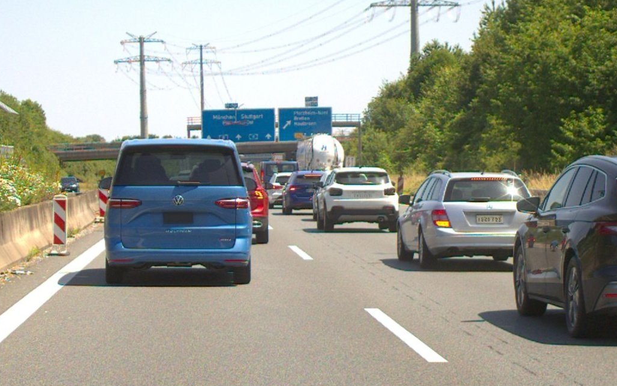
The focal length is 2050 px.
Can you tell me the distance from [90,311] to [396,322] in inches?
133

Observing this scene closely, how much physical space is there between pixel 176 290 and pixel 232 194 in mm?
1530

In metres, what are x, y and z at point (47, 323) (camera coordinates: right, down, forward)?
(-2.54, 1.26, 19.96)

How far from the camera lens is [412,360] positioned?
53.2 ft

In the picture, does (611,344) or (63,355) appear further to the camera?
(611,344)

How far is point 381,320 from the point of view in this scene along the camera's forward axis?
20.4 meters

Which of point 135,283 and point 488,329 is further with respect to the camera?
point 135,283

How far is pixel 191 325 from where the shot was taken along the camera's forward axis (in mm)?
19695

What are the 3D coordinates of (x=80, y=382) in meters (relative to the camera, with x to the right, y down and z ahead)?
(-1.61, 1.32, 14.44)

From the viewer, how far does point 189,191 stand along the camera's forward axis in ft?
84.2

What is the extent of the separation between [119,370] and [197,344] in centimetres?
246

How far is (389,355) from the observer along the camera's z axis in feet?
54.6

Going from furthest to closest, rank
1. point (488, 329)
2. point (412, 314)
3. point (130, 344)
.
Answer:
1. point (412, 314)
2. point (488, 329)
3. point (130, 344)

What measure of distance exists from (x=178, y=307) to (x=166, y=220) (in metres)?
4.03

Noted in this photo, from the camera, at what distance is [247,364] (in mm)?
15788

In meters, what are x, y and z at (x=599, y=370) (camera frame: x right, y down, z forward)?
(2.18, 1.32, 15.52)

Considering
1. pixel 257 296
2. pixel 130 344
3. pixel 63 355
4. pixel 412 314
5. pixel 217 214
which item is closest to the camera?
pixel 63 355

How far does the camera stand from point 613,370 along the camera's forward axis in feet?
50.8

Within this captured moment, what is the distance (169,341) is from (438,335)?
8.37 feet

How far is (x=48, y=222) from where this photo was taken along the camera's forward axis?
119 ft

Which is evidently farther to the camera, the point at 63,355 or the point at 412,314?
the point at 412,314

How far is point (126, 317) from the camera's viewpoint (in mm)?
20585

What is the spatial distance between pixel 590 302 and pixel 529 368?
2804 millimetres
